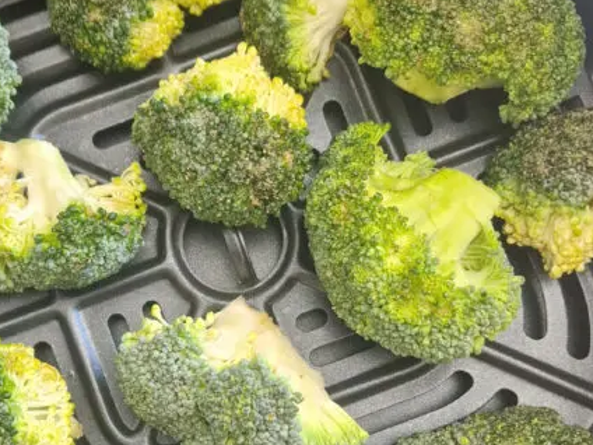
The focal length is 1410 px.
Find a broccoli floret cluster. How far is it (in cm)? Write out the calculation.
Position in the image: (225, 140)
Edges: (158, 87), (298, 196)
Apparent span = √((298 - 158)² + (196 - 87)²) = 177 px
True span ≈ 4.4 cm
Distance from the camera = focal length × true span / apparent span = 1410 × 4.4 / 177 = 35.1 cm
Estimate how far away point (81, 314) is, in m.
0.374
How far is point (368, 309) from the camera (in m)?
0.349
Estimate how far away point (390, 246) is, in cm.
34.2
